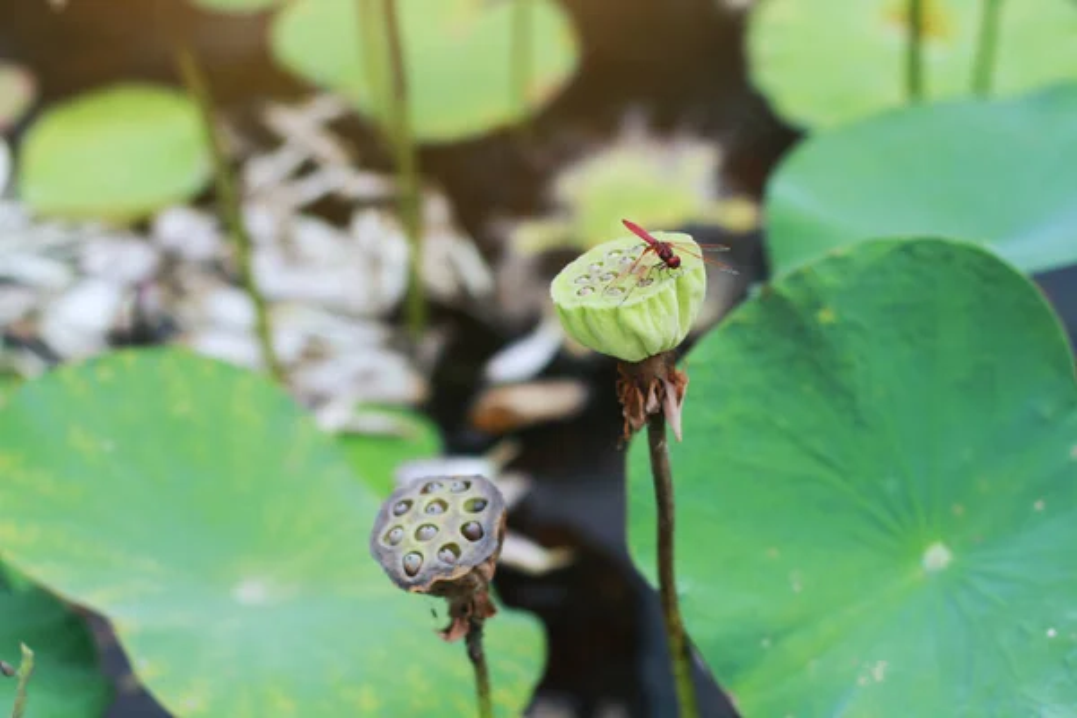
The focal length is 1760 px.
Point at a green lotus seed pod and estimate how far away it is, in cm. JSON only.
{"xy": [632, 295], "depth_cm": 73.8}
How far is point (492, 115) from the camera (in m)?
1.598
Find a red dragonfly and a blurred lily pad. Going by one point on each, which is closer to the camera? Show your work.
Red dragonfly: at (632, 266), depth ≈ 75.3 cm
Blurred lily pad: at (636, 194), depth ≈ 150.8 cm
Depths: 75.3 < 150.8
Answer: red dragonfly
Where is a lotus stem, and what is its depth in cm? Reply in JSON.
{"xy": [230, 209], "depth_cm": 128.0}
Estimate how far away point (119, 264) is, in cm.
151.8
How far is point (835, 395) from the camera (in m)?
0.949
